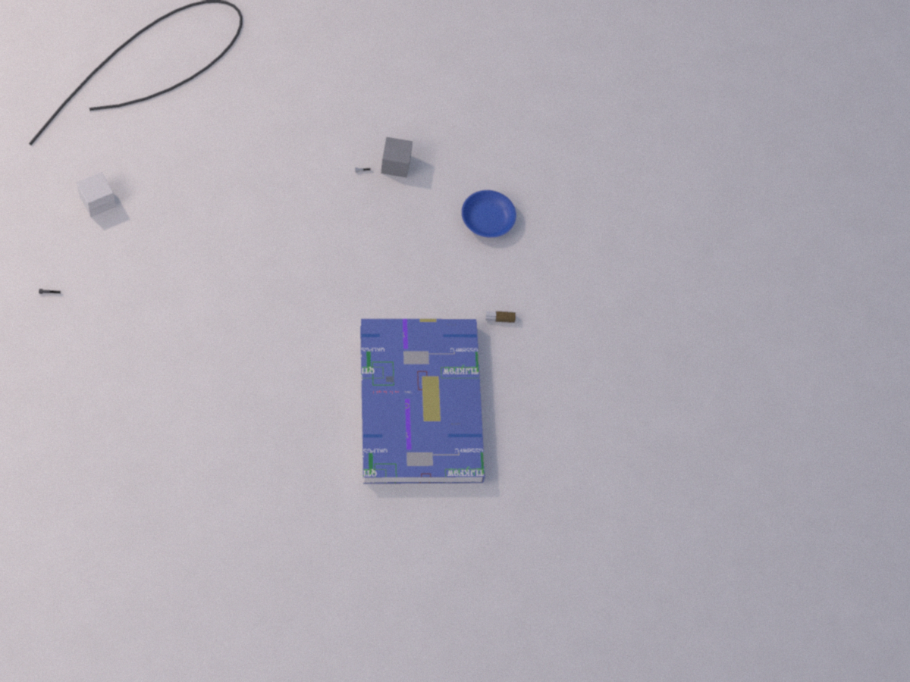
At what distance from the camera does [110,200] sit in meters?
2.488

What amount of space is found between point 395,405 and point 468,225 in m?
0.325

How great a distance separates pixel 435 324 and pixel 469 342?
5.6cm

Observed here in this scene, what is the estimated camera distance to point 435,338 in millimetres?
2436

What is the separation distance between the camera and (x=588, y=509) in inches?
93.14

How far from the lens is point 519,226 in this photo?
8.403 feet

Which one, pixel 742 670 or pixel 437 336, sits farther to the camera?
pixel 437 336

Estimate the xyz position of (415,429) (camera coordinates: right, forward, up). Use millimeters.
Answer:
(-55, 2369, -125)

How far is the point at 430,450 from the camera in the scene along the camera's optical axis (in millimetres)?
2357

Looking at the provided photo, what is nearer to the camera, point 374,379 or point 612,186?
point 374,379

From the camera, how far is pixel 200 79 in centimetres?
262.6

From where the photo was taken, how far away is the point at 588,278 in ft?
8.306

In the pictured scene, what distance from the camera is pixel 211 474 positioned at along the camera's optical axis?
2.337m

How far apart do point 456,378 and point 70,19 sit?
866 millimetres

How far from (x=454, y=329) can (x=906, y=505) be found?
0.699 m

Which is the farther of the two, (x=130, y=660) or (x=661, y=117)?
(x=661, y=117)

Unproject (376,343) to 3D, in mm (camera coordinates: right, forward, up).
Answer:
(-113, 2423, -4)
